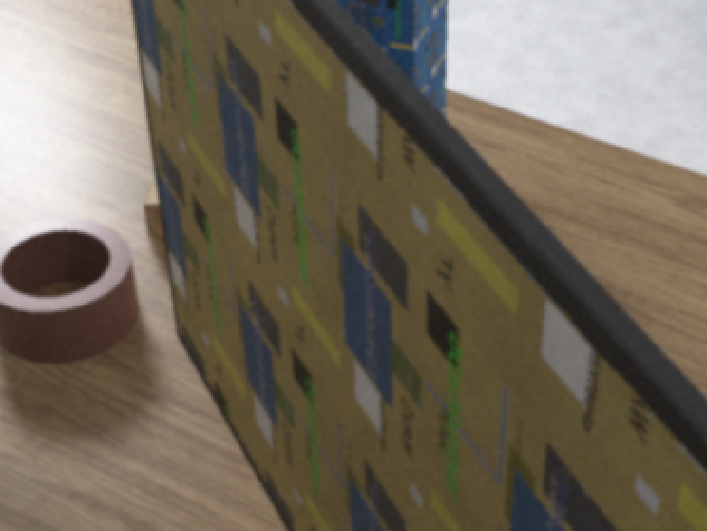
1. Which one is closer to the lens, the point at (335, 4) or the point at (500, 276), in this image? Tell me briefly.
The point at (500, 276).
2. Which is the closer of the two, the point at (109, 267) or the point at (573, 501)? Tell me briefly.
The point at (573, 501), I think.
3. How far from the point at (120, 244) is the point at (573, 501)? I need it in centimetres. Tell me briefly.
About 69.2 centimetres, straight-line.
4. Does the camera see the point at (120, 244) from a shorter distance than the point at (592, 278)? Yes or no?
No.
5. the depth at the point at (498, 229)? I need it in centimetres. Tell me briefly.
It's roughly 37.0 centimetres from the lens.
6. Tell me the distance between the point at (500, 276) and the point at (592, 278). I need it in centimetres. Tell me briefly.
Looks like 3.8 centimetres.
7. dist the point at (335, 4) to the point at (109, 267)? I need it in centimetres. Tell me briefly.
About 58.3 centimetres, straight-line.
